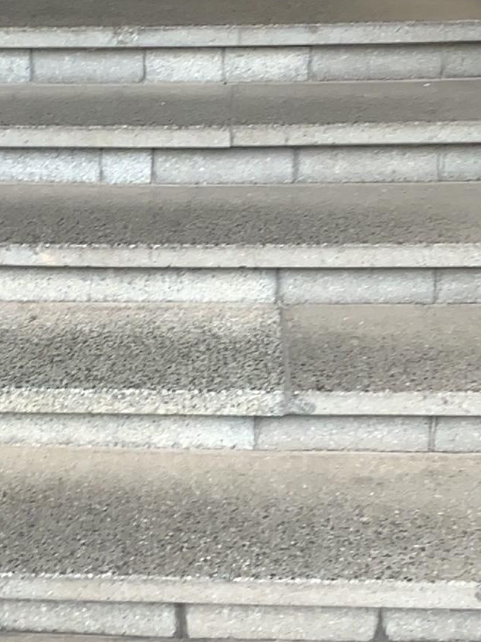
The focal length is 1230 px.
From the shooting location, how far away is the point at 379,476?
2.11m

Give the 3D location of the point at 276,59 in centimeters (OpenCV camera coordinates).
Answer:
(8, -60, 282)

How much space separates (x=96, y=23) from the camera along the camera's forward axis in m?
2.86

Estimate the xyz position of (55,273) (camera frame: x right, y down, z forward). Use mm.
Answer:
(-363, -93, 2396)

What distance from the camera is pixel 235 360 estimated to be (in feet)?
7.25

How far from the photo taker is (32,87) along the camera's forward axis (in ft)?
9.17

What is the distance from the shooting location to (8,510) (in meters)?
2.00

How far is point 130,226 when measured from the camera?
2.44m

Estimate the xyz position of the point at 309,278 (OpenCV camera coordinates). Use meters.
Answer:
(0.13, -0.08, 2.40)

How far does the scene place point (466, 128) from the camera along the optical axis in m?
2.69

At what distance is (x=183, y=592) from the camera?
6.24 ft

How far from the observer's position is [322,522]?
2.00m
